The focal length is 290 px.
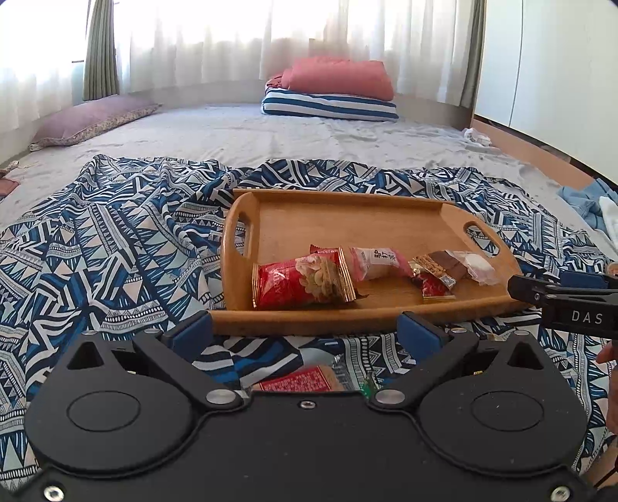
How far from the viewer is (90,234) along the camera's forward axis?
0.326 m

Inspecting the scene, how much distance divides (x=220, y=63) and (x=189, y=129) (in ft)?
2.448

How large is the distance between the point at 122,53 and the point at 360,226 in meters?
1.780

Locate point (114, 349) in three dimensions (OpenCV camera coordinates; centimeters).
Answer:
(-6.3, 3.5, 7.5)

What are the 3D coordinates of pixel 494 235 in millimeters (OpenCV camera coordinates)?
(269, -11, 352)

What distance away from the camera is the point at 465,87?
145.6 cm

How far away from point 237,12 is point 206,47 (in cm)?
26.6

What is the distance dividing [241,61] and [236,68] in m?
0.047

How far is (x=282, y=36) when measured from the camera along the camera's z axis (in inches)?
51.03

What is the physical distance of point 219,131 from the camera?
86.6 centimetres

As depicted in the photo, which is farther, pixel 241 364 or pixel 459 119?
pixel 459 119

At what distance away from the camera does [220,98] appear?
1.442m

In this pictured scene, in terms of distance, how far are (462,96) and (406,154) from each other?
123.0cm

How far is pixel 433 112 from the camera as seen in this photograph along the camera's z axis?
1561mm

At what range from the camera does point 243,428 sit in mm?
50

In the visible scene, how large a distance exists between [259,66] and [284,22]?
305mm

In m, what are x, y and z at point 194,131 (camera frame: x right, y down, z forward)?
(-0.383, -0.382, 0.878)

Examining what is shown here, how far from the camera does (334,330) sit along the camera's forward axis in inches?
9.05

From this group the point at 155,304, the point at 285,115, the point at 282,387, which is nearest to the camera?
the point at 282,387

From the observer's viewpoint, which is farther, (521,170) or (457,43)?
(457,43)

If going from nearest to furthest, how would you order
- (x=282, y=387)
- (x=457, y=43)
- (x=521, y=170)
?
(x=282, y=387) < (x=521, y=170) < (x=457, y=43)

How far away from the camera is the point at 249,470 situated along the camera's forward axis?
1.52 inches
